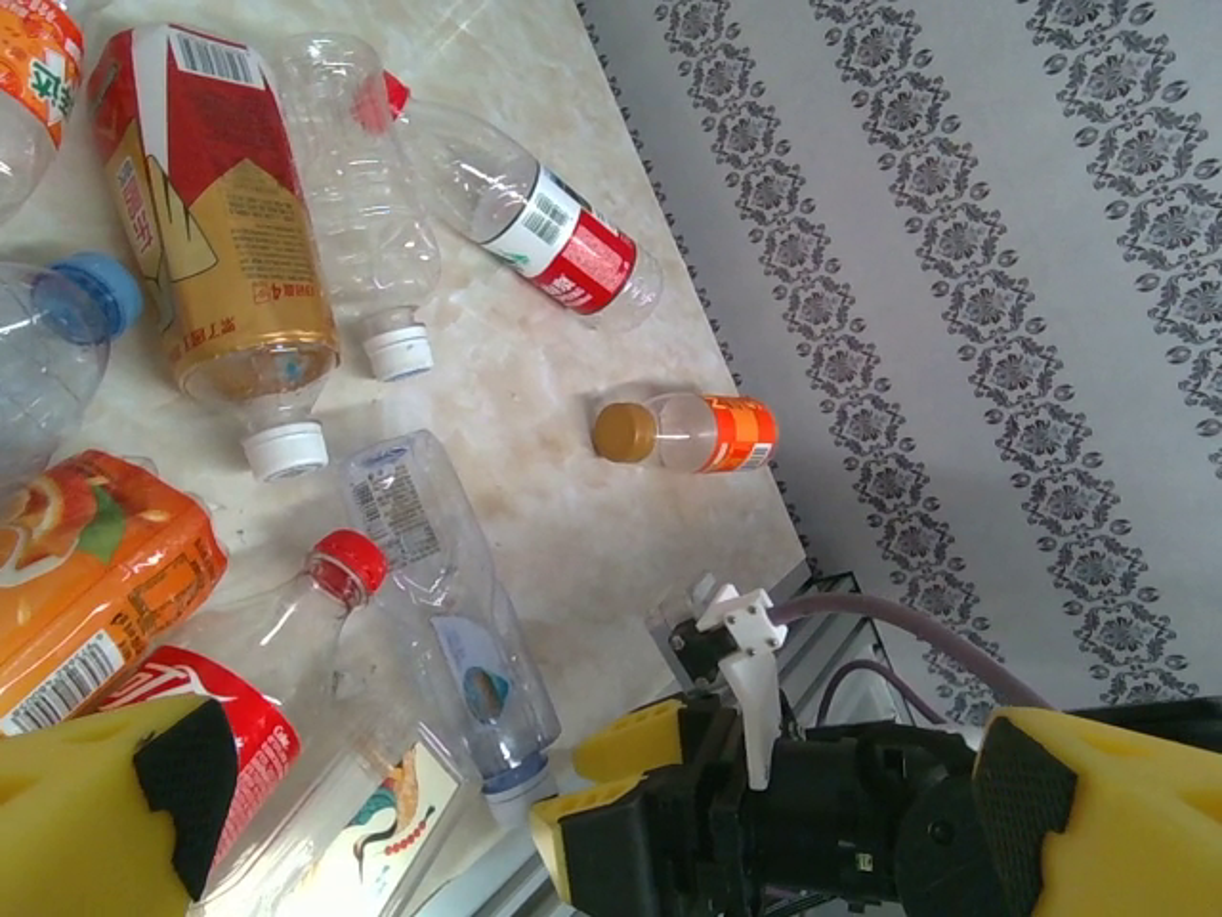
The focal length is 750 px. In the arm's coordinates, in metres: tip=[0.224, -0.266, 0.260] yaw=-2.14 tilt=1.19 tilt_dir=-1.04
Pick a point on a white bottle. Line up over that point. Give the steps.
White bottle: at (489, 190)
Spot straight below the gripper: (32, 827)
Gap right in the picture: about 0.109 m
Gap up in the picture: about 0.346 m
Picture right, in the arm's axes = (cos(yaw), sin(yaw)) = (cos(-2.14), sin(-2.14)) = (-0.539, -0.842)
Picture up, in the arm's axes = (-sin(yaw), cos(yaw)) = (0.842, -0.539)
Move = gap right * picture right + gap up * picture up = 0.109 * (-0.539, -0.842) + 0.346 * (0.842, -0.539) = (0.233, -0.278) m
New position = tip + move = (0.224, -0.266) + (0.233, -0.278) = (0.457, -0.544) m
Distance to move = sqrt(0.233^2 + (-0.278)^2) = 0.363 m
Already lined up (within 0.02 m)? 0.363 >= 0.02, so no
